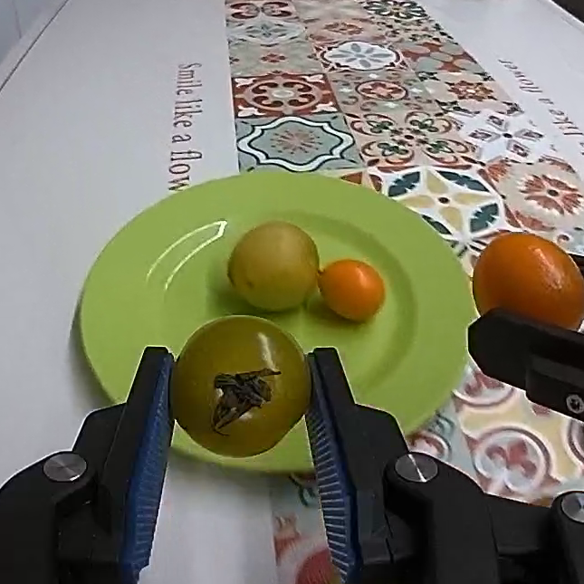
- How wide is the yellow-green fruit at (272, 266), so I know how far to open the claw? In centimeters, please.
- Probably around 5cm.
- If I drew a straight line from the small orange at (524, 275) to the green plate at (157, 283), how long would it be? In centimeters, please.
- 23cm
